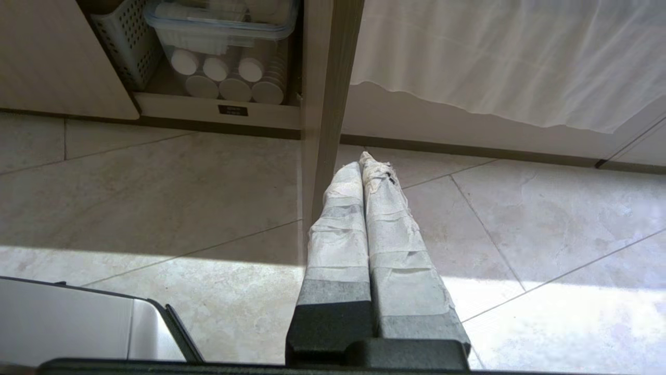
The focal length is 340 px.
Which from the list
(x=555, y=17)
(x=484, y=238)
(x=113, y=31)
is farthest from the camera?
(x=484, y=238)

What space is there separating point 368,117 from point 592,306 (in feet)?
2.20

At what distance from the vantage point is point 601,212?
2.938 feet

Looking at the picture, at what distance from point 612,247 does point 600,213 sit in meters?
0.10

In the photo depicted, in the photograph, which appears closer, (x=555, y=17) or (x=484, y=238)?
(x=555, y=17)

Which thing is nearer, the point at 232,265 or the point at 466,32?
the point at 466,32

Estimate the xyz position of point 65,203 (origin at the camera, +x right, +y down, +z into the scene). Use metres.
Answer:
(-0.606, 0.033, 0.739)

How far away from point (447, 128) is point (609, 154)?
19.22 inches

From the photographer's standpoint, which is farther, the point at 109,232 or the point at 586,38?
the point at 109,232

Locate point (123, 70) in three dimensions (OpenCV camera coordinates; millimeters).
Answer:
(-501, -279, 779)

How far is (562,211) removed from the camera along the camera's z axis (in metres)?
0.88

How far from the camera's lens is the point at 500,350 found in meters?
0.68

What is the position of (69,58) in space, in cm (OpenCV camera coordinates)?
(-53.1, -25.9, 65.7)

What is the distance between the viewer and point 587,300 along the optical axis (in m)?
0.75

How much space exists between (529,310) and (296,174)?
2.030ft

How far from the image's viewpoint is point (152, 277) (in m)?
0.68

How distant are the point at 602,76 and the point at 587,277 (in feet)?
1.49

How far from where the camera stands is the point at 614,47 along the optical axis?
2.049ft

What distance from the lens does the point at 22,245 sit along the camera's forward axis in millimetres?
680

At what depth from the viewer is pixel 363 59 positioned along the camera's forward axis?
2.214ft

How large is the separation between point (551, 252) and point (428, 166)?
1.193 ft

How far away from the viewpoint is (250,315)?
2.171ft

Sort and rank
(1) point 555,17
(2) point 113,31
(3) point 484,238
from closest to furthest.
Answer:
1. (1) point 555,17
2. (2) point 113,31
3. (3) point 484,238
